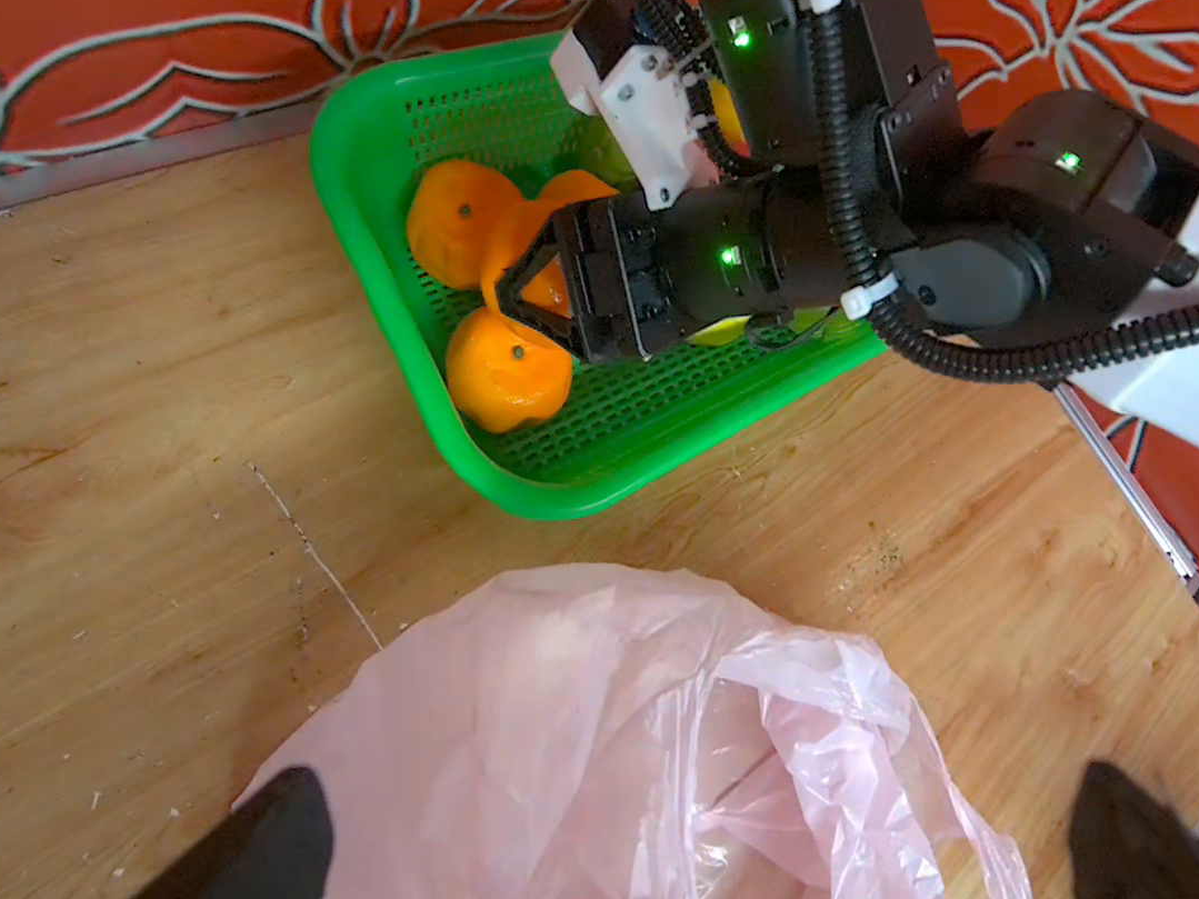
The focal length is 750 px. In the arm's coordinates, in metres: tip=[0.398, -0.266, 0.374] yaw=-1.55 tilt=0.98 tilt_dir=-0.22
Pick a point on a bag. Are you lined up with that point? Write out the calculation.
Bag: at (645, 798)
Spot straight below the gripper: (492, 799)
Offset right in the picture ~ 0.032 m
Offset up in the picture ~ 0.000 m
Picture right, in the arm's axes = (cos(yaw), sin(yaw)) = (cos(-1.55), sin(-1.55)) = (0.021, -1.000)
Picture up, in the arm's axes = (-sin(yaw), cos(yaw)) = (1.000, 0.021)
Move = offset right * picture right + offset up * picture up = 0.032 * (0.021, -1.000) + 0.000 * (1.000, 0.021) = (0.001, -0.032) m
New position = tip + move = (0.398, -0.266) + (0.001, -0.032) = (0.399, -0.298) m
Distance to move = sqrt(0.001**2 + (-0.032)**2) = 0.032 m
Lined up (within 0.02 m)? 0.032 >= 0.02, so no
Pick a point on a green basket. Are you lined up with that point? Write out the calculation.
Green basket: at (467, 103)
Spot straight below the gripper: (492, 799)
Offset right in the picture ~ -0.048 m
Offset up in the picture ~ 0.354 m
Picture right, in the arm's axes = (cos(yaw), sin(yaw)) = (cos(-1.55), sin(-1.55)) = (0.021, -1.000)
Picture up, in the arm's axes = (-sin(yaw), cos(yaw)) = (1.000, 0.021)
Move = offset right * picture right + offset up * picture up = -0.048 * (0.021, -1.000) + 0.354 * (1.000, 0.021) = (0.353, 0.055) m
New position = tip + move = (0.398, -0.266) + (0.353, 0.055) = (0.751, -0.211) m
Distance to move = sqrt(0.353**2 + 0.055**2) = 0.357 m
Lined up (within 0.02 m)? 0.357 >= 0.02, so no
